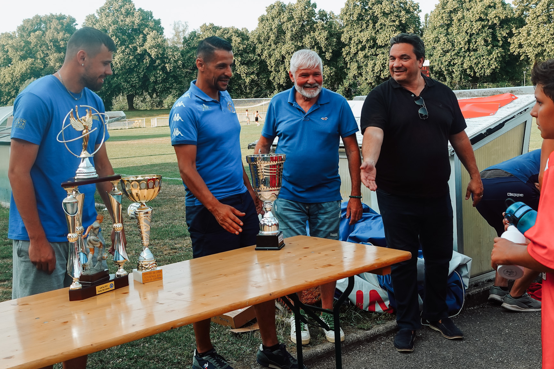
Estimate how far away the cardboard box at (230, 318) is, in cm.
430.5
